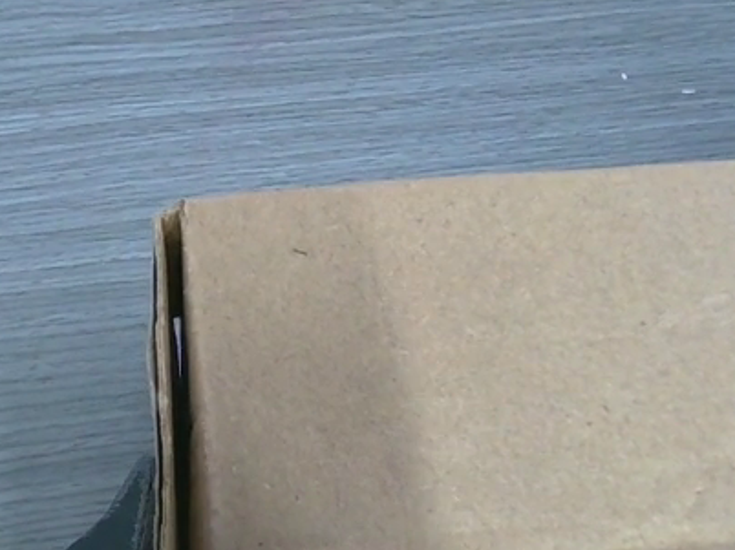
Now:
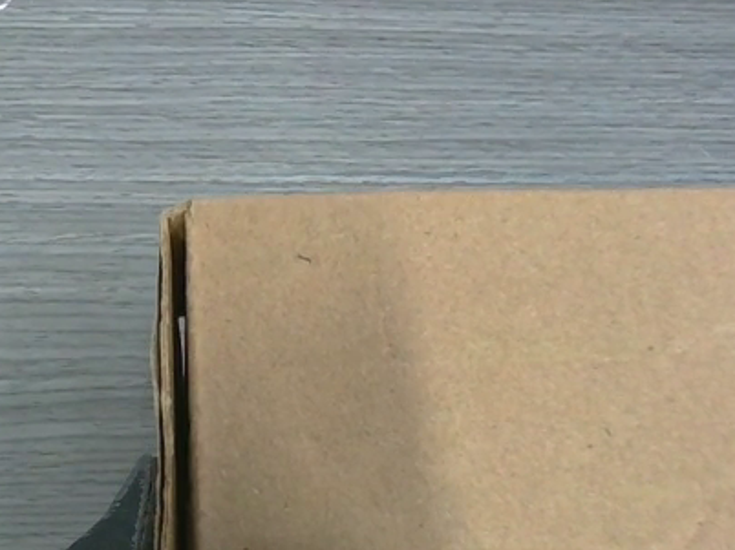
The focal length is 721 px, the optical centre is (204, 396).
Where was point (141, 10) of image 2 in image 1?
[35, 114]
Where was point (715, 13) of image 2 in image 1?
[537, 59]
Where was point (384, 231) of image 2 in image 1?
moved
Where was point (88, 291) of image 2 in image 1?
[14, 372]
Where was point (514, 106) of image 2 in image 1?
[373, 160]
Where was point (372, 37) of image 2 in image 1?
[241, 114]
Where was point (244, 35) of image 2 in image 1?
[128, 126]
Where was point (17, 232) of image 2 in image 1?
out of view
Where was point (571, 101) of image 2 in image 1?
[422, 150]
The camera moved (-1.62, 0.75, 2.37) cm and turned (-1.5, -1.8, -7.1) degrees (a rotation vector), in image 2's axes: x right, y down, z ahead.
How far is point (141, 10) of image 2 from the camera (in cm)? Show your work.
In image 1: (35, 114)
Lens distortion: small
Without the rotation = (35, 114) rotated by (1.5, 1.8, 7.1) degrees = (94, 76)
Disparity in y = 76 − 10 = 66 px
Pixels from centre = 76 − 396 = -320 px
Depth = (focal length × move down − pixels from centre × move ahead) / disparity = (721 × 0.75 − (-320) × 2.37) / 66 = (540.75 − (-758.4)) / 66 = 1299.15 / 66 = 19.7 cm
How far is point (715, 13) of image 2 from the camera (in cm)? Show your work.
In image 1: (537, 59)
Lens distortion: too large to triangulate
Depth by eye ≈ 20.2 cm
